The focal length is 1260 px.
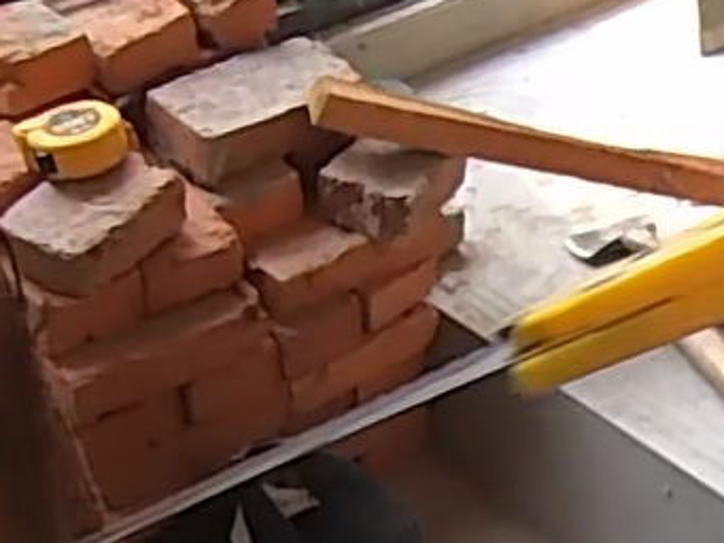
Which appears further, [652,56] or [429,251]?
[652,56]

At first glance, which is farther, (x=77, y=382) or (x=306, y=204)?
(x=306, y=204)

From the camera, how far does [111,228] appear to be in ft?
2.693

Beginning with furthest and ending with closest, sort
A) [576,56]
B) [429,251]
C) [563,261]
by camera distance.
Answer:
[576,56] → [563,261] → [429,251]

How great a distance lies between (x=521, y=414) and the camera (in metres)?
1.077

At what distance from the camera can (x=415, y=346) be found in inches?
41.53

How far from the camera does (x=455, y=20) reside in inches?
55.30

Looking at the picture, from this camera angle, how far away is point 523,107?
135.8 cm

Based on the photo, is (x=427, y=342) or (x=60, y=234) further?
(x=427, y=342)

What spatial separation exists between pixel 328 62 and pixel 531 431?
0.356 metres

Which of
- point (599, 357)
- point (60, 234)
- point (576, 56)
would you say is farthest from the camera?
point (576, 56)

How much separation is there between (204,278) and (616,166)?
0.349 metres

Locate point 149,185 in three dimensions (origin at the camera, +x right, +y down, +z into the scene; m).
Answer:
(-0.145, -0.059, 0.854)

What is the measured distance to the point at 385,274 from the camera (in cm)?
99.1

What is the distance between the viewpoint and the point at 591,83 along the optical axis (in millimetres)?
1397

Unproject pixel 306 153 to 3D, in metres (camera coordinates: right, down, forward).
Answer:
(-0.043, -0.090, 0.967)

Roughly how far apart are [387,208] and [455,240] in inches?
7.55

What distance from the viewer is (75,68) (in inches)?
36.39

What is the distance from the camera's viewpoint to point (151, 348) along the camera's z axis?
2.825 ft

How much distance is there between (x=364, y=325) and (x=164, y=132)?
0.218 meters

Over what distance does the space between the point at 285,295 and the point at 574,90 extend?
568 mm

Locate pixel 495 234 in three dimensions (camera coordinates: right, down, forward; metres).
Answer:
(0.122, -0.034, 1.163)

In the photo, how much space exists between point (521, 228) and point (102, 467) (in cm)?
47.1
